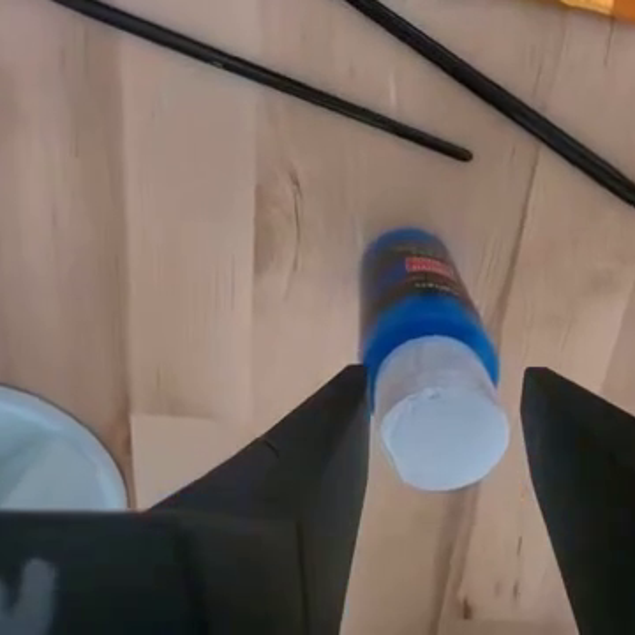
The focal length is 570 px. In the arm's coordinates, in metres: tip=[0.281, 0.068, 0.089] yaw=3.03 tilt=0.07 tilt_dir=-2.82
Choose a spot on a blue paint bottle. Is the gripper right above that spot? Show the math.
Blue paint bottle: at (433, 344)
Where the gripper would land: (456, 417)
Gap right in the image ≈ -0.003 m
Gap up in the image ≈ 0.012 m
Image right, in the arm's axes = (cos(yaw), sin(yaw)) = (cos(3.03), sin(3.03)) = (-0.994, 0.111)
Image up, in the arm's axes = (-sin(yaw), cos(yaw)) = (-0.111, -0.994)
Move = gap right × image right + gap up × image up = -0.003 × (-0.994, 0.111) + 0.012 × (-0.111, -0.994) = (0.002, -0.012) m
Goal = tip + move = (0.281, 0.068) + (0.002, -0.012) = (0.283, 0.056) m
Distance to move = √(0.002² + (-0.012)²) = 0.012 m
Lined up (within 0.02 m)? 0.012 < 0.02, so yes
